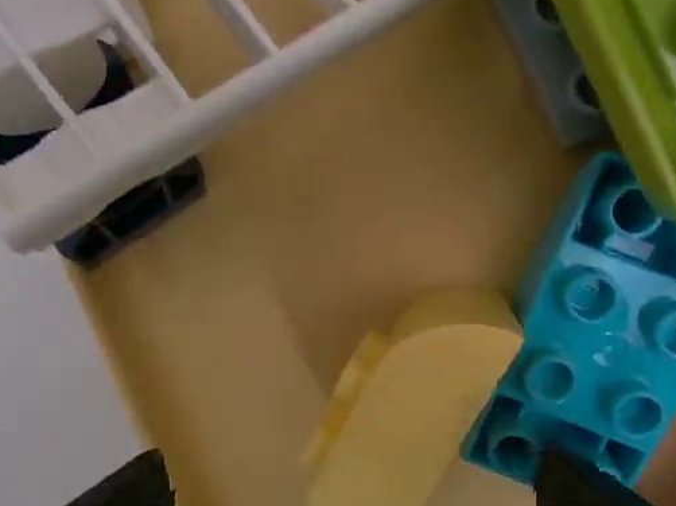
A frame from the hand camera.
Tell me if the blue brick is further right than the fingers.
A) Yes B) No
A

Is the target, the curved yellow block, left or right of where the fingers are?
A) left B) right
B

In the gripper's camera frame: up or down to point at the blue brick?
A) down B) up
B

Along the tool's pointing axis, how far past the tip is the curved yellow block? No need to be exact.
6 mm

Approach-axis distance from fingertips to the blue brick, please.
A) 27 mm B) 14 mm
B

